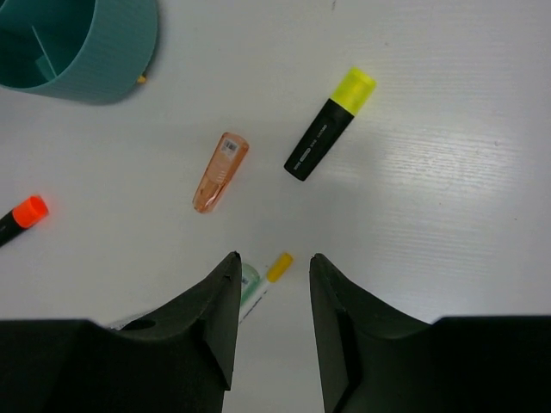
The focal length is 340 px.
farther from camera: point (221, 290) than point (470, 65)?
No.
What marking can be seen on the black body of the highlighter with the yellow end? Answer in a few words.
Small pale lettering
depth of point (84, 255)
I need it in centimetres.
39.1
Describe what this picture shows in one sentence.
A dark two-fingered gripper reaches over a pale tabletop with several markers or highlighters scattered on it and a teal container in the upper left corner.
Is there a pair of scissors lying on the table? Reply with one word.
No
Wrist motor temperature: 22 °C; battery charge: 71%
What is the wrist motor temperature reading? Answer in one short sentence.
The wrist motor temperature is 22 °C.
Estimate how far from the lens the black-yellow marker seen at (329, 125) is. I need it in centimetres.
29.0
